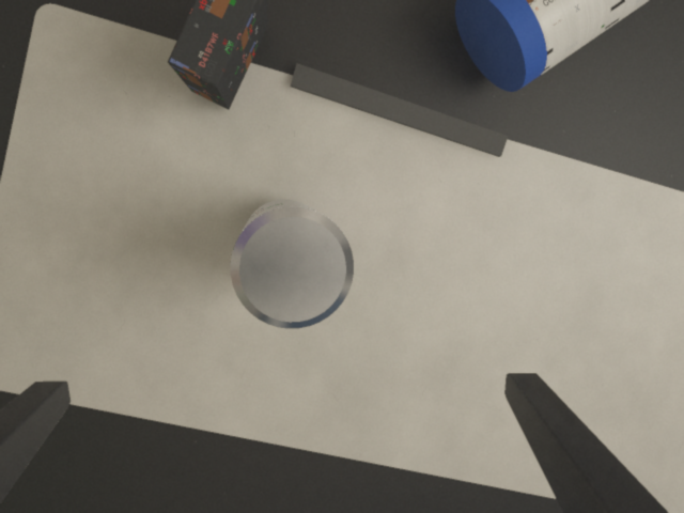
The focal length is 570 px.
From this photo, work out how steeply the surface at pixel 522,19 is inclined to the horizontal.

2 deg.

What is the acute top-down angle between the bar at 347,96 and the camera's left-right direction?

17 deg.

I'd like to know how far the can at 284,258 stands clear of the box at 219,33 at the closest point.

0.062 m.

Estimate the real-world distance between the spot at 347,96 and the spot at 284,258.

0.161 m.

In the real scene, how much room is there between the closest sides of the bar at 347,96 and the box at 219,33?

0.026 m.

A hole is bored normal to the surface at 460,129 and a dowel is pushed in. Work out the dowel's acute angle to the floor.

90 deg.

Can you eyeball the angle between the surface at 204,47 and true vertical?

90 deg.

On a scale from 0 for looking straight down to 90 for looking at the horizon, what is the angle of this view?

10 deg.

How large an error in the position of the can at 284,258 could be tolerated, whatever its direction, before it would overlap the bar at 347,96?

0.068 m.

